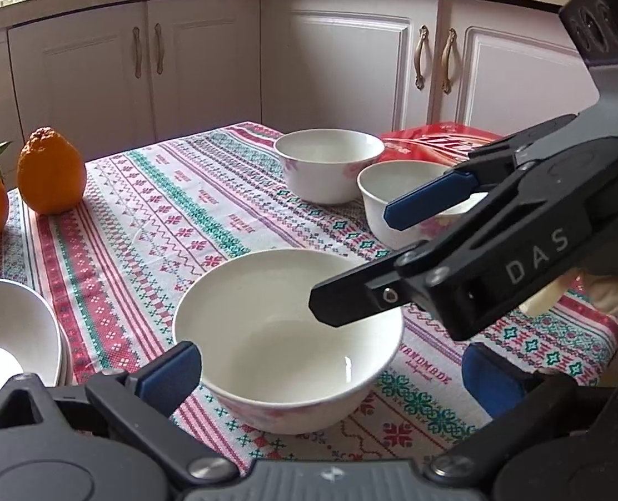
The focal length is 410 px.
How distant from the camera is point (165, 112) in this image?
109.4cm

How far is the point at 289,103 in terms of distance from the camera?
1209 mm

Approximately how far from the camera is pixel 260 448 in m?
0.191

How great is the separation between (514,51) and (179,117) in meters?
0.909

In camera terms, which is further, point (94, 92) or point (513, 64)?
point (94, 92)

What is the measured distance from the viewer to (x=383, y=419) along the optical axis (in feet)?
0.674

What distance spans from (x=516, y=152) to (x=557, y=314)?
165mm

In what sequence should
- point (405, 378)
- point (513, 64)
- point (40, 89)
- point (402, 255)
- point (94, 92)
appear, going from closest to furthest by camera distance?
point (402, 255) < point (405, 378) < point (513, 64) < point (40, 89) < point (94, 92)

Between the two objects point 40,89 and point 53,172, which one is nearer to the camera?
point 53,172

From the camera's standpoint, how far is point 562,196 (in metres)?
0.095

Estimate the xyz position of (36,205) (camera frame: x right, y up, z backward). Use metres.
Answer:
(-0.287, 0.047, -0.366)

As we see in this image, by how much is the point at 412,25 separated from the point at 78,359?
867 mm

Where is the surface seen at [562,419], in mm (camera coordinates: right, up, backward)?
(57, -39, -75)

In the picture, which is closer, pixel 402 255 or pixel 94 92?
pixel 402 255

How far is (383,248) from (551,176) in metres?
0.233

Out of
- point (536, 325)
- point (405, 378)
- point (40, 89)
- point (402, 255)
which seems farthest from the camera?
point (40, 89)

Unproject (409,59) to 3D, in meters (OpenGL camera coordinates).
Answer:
(0.218, 0.424, -0.827)

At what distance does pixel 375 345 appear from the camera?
198 millimetres

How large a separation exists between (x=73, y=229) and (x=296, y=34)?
36.96 inches

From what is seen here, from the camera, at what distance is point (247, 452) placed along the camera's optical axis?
7.41 inches

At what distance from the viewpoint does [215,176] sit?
46.7cm

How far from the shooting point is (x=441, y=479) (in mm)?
54

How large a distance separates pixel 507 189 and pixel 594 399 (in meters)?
0.078
